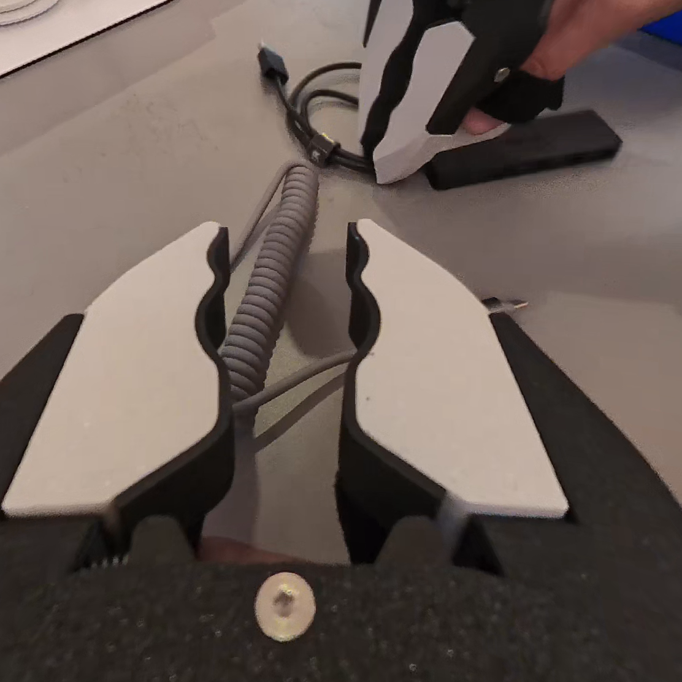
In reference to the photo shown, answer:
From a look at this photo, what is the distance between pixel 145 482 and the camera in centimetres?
6.6

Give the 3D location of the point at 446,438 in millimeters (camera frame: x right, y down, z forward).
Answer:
(14, 13, 75)

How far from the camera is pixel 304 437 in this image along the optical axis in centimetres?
19.0

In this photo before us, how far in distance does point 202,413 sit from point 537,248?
209 mm

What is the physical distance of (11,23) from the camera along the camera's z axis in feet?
0.95

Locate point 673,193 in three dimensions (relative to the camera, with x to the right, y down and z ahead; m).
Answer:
(0.172, -0.080, 0.266)

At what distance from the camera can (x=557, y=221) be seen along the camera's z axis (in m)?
0.25

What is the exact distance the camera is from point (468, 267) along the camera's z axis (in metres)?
0.23

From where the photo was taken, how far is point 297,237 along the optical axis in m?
0.22

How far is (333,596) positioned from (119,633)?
0.069 ft

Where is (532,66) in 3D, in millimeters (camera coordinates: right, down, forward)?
(75, -109, 187)

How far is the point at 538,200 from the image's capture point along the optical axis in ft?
0.84

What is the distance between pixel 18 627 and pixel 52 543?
1.1 cm

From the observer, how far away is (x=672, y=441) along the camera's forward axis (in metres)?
0.20

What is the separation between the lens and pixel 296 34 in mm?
313
